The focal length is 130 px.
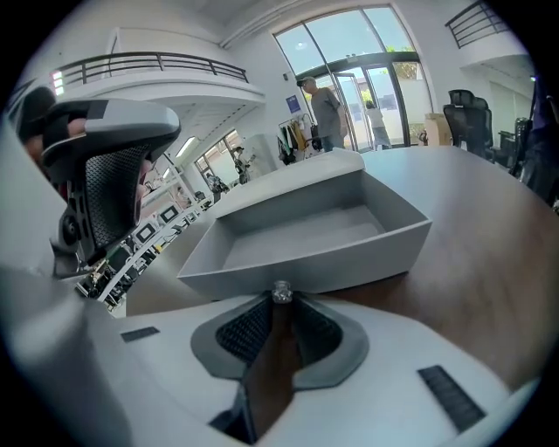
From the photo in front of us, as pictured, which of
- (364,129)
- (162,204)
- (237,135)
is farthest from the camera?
(237,135)

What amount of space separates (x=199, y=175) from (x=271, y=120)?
13.609ft

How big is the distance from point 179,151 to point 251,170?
2368 millimetres

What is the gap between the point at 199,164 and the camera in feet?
17.224

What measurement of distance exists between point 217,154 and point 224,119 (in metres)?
1.699

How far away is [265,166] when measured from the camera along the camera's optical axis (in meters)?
3.998

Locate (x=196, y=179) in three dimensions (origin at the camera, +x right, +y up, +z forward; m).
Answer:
(-4.116, 2.116, 5.469)

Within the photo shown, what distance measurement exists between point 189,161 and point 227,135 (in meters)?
2.443

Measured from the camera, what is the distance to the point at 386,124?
2531 millimetres

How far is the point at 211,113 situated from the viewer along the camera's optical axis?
262.8 cm

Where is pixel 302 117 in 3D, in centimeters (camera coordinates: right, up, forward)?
(53.6, 284.1, 292.4)

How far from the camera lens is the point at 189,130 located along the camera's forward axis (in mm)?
2806

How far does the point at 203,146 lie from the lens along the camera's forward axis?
444.8cm

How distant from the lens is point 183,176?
5555 mm

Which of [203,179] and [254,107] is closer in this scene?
[254,107]

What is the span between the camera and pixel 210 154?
4854mm

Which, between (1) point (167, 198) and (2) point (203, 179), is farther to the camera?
(2) point (203, 179)
